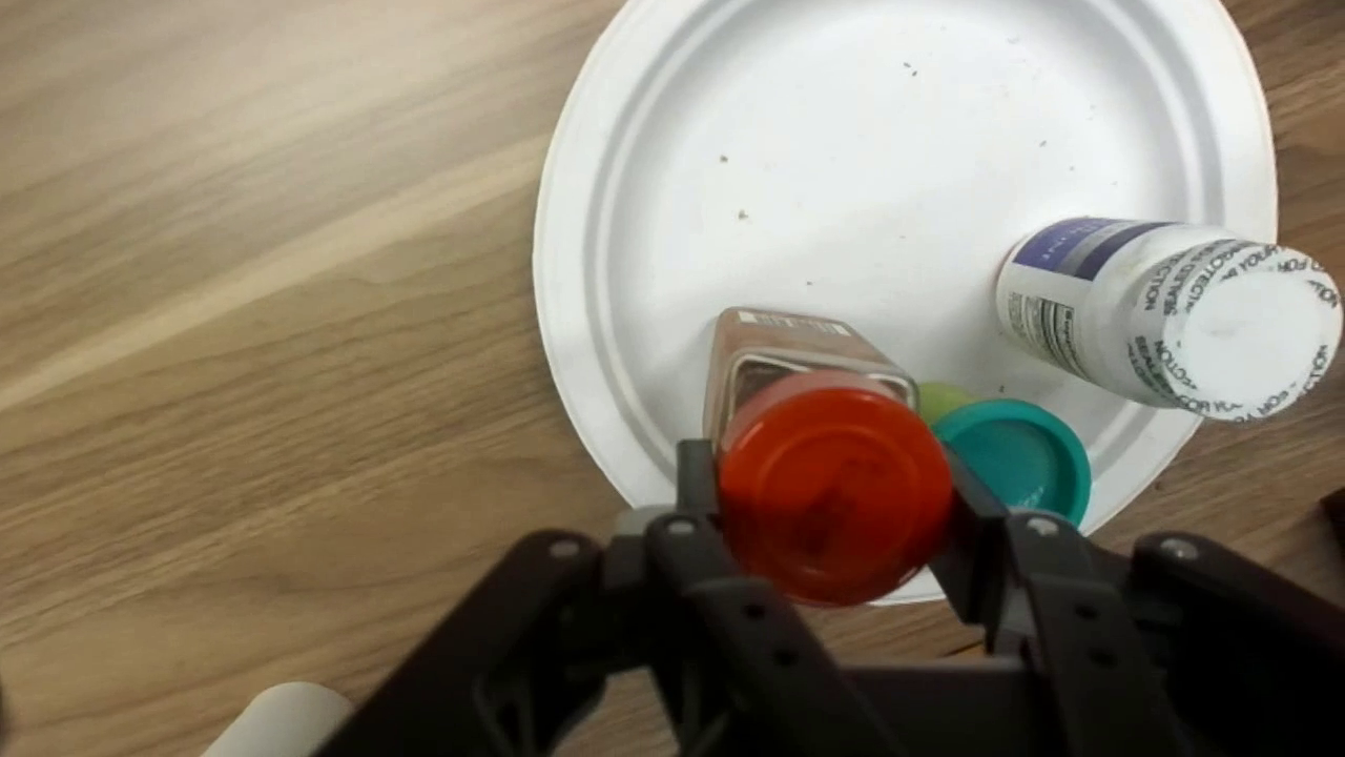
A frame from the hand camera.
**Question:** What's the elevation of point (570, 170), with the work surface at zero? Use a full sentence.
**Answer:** Relative to the work surface, the height of point (570, 170) is 0.8 in.

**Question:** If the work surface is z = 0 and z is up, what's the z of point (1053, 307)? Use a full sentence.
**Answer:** Measured up from the work surface, point (1053, 307) is at 1.7 in.

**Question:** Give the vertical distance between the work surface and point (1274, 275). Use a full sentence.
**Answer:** Point (1274, 275) is 3.4 in above the work surface.

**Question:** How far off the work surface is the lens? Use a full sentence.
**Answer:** The camera is 9.7 in above the work surface.

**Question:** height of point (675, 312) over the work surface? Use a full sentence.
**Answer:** Point (675, 312) is 0.0 in above the work surface.

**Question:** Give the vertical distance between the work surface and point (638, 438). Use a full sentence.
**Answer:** Measured up from the work surface, point (638, 438) is at 0.7 in.

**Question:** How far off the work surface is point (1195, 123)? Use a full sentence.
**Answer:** Relative to the work surface, the height of point (1195, 123) is 0.7 in.

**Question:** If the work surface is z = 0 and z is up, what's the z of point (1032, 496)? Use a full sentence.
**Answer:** Point (1032, 496) is 2.1 in above the work surface.

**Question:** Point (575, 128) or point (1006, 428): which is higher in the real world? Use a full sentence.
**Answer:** The one that's higher is point (1006, 428).

